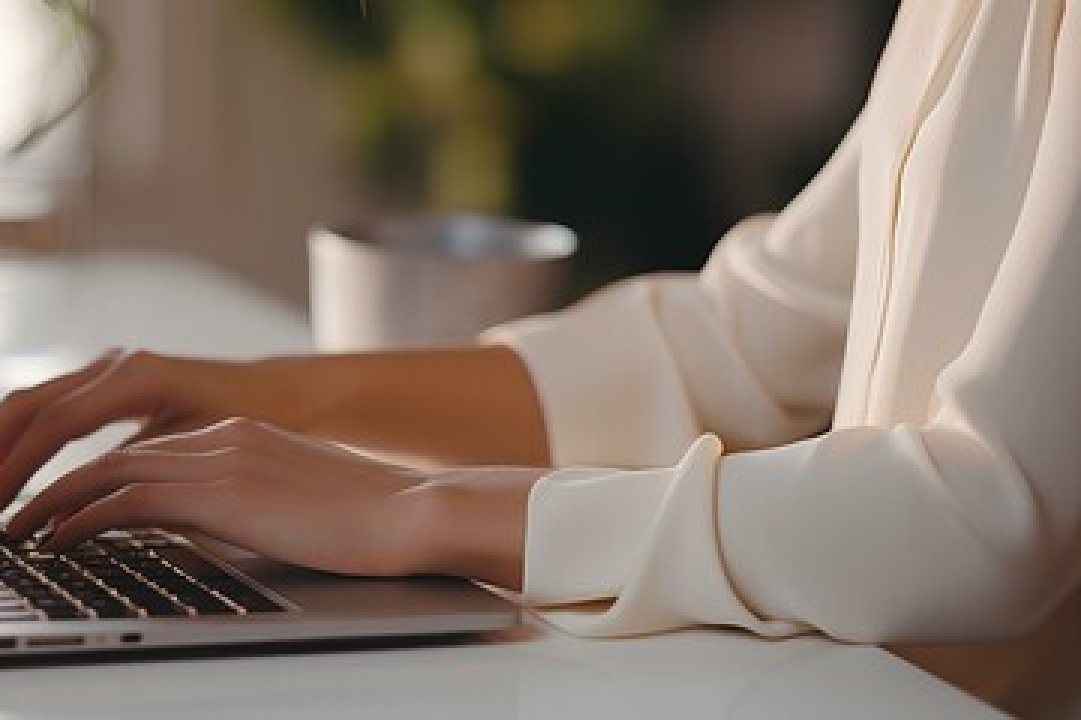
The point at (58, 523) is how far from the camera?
4.5 feet
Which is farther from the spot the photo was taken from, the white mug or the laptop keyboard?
The white mug
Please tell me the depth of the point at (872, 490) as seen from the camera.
4.3 feet
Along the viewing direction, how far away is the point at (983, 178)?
4.6 feet
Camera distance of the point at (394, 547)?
4.3 feet
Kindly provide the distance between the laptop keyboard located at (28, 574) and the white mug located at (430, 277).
1.6 feet
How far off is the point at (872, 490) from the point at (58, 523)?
0.8 feet
